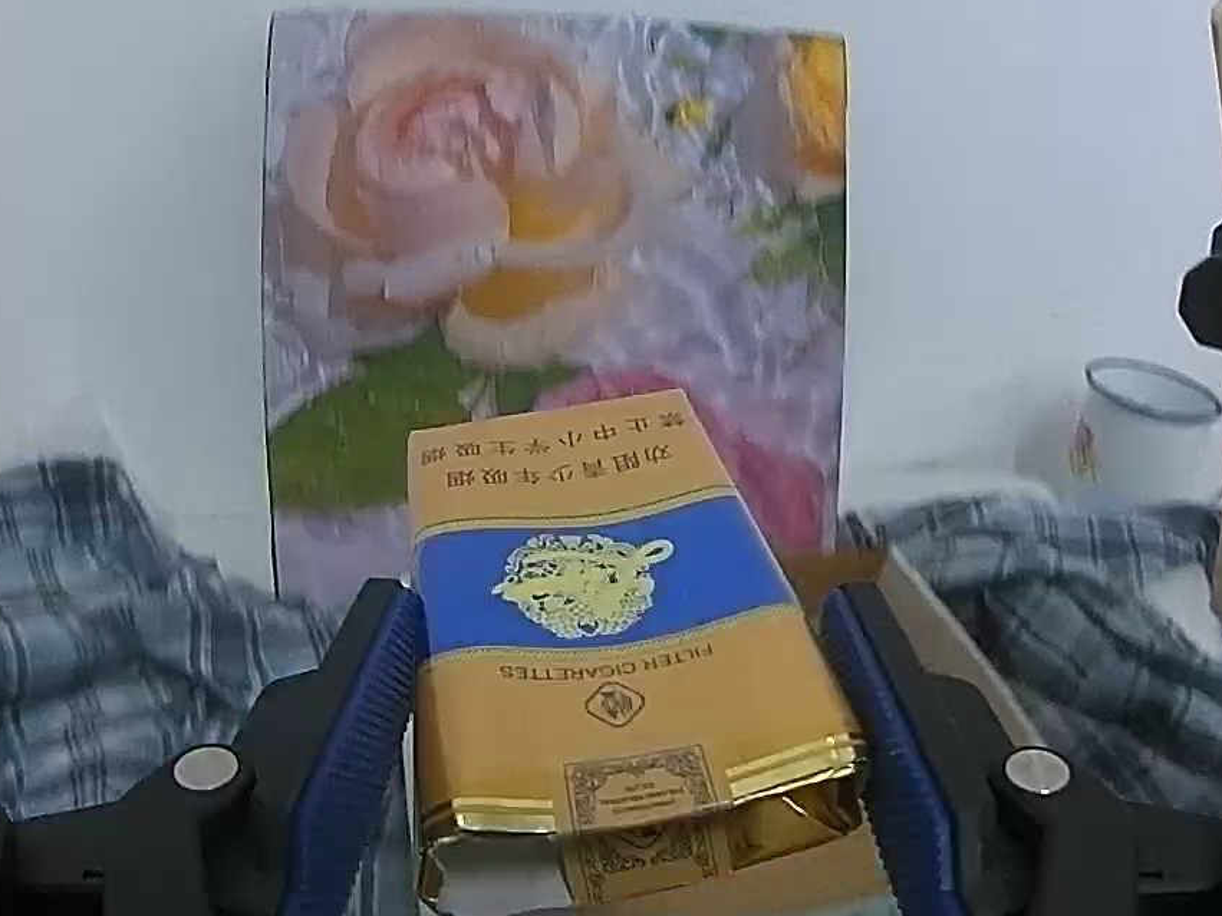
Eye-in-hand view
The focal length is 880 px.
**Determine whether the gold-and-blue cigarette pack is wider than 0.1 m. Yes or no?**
no

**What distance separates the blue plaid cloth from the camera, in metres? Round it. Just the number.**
0.31

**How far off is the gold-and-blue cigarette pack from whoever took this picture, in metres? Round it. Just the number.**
0.11

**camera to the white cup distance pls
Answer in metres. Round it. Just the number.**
0.50

